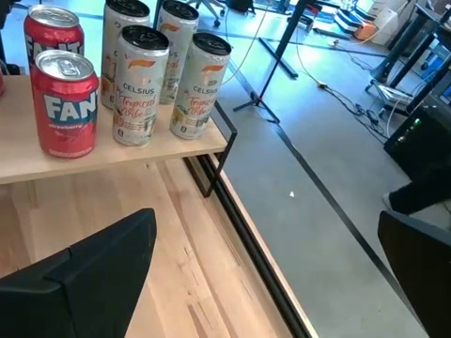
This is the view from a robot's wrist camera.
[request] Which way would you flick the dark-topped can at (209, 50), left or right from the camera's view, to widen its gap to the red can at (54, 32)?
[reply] right
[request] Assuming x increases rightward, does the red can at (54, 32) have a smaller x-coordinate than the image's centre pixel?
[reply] yes
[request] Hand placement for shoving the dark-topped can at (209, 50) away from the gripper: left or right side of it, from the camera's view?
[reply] right
